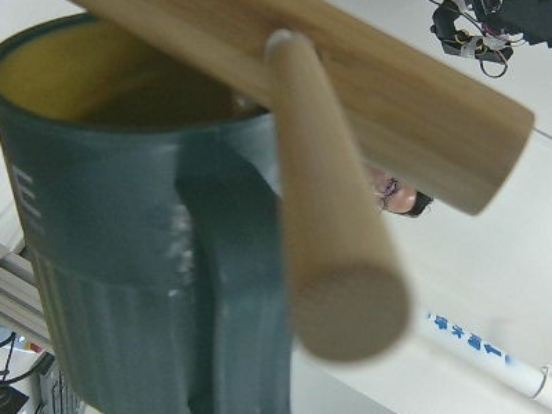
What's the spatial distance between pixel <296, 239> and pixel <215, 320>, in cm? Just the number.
6.9
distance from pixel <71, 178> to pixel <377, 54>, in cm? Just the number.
6.2
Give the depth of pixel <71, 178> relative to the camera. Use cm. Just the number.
12.4
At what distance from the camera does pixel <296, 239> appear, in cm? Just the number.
6.4
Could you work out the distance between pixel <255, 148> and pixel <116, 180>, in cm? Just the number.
2.7
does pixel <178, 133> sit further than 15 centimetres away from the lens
no
